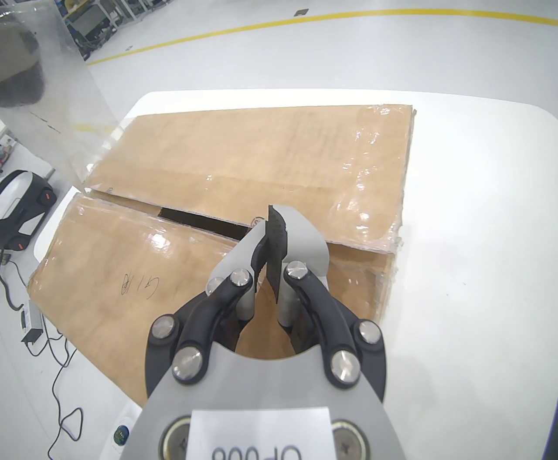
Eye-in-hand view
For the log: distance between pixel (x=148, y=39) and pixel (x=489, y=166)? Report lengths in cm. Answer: 386.8 centimetres.
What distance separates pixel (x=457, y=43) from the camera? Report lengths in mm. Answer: 1113 millimetres.
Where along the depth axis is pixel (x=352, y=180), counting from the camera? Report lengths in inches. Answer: 4.7 inches.
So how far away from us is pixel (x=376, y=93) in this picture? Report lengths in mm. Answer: 361 millimetres.
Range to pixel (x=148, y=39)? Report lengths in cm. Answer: 260.2 centimetres.
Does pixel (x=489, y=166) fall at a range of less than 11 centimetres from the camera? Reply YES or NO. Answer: NO.
